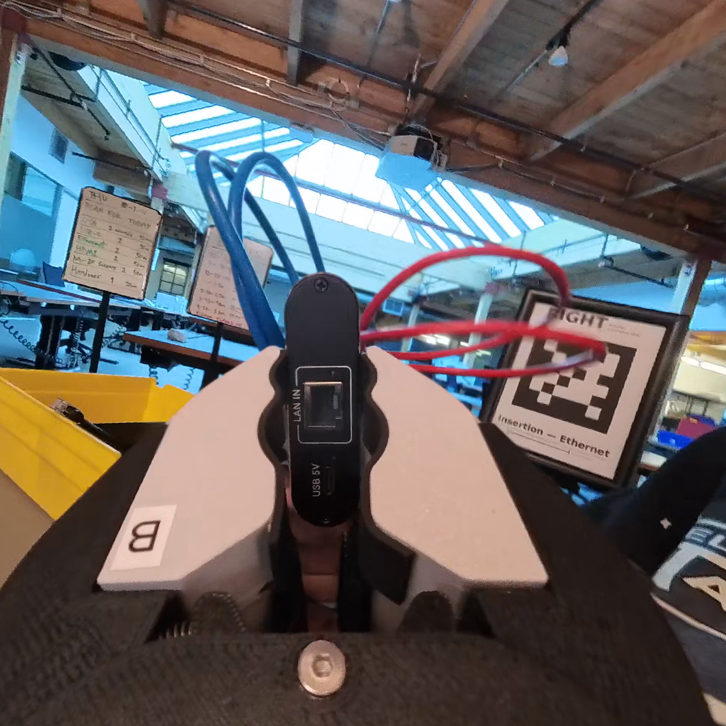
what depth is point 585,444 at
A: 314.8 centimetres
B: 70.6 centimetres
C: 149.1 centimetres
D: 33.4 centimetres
B
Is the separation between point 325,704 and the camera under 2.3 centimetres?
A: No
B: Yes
A
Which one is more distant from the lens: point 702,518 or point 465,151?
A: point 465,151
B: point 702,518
A
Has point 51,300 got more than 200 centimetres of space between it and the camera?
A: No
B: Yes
B
